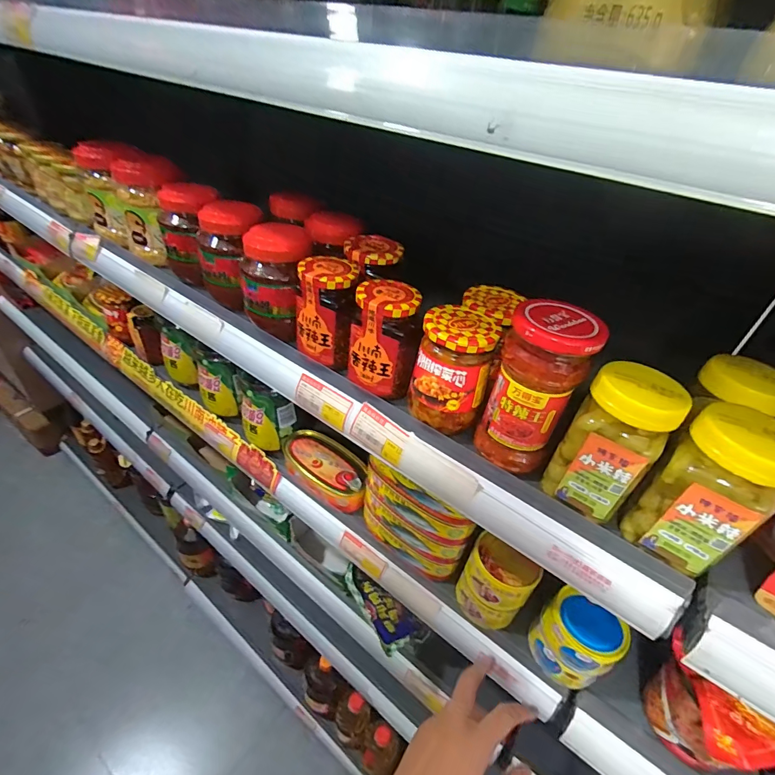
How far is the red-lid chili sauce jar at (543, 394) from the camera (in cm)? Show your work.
Opposite edges: (572, 305), (488, 460)
Physical size ~ 14.2 cm
Size in the image = sqrt((572 - 488)**2 + (460 - 305)**2) = 176 px
Focal length ~ 400 px
Distance from the camera = focal length * physical size / size in the image = 400 * 14.2 / 176 = 32.3 cm
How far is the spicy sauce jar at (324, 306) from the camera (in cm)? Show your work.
Opposite edges: (331, 256), (316, 362)
Physical size ~ 11.1 cm
Size in the image = sqrt((331 - 316)**2 + (362 - 256)**2) = 107 px
Distance from the camera = focal length * physical size / size in the image = 400 * 11.1 / 107 = 41.5 cm
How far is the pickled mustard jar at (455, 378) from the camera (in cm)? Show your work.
Opposite edges: (467, 309), (433, 428)
Physical size ~ 11.1 cm
Size in the image = sqrt((467 - 433)**2 + (428 - 309)**2) = 124 px
Distance from the camera = focal length * physical size / size in the image = 400 * 11.1 / 124 = 35.8 cm
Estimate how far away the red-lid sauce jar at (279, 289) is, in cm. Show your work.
Opposite edges: (288, 223), (269, 334)
Physical size ~ 12.5 cm
Size in the image = sqrt((288 - 269)**2 + (334 - 223)**2) = 113 px
Distance from the camera = focal length * physical size / size in the image = 400 * 12.5 / 113 = 44.2 cm
